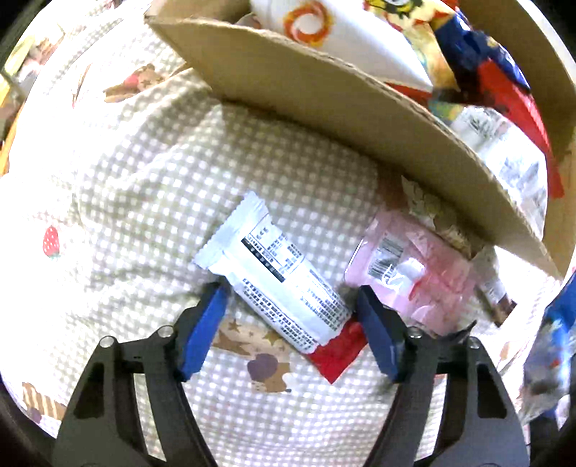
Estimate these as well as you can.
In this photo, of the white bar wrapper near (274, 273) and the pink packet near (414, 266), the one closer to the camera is the white bar wrapper.
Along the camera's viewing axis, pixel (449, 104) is 0.10 meters out.
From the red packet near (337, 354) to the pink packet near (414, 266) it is 0.07 meters.
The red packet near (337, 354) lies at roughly 0.11 meters from the camera.
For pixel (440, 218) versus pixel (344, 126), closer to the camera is pixel (344, 126).
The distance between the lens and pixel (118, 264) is 0.09 meters.
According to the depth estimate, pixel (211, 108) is 0.11 meters from the camera.
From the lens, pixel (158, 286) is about 0.10 meters away.
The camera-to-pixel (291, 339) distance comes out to 0.11 meters.
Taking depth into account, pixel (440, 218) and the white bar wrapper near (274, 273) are 0.11 meters apart.
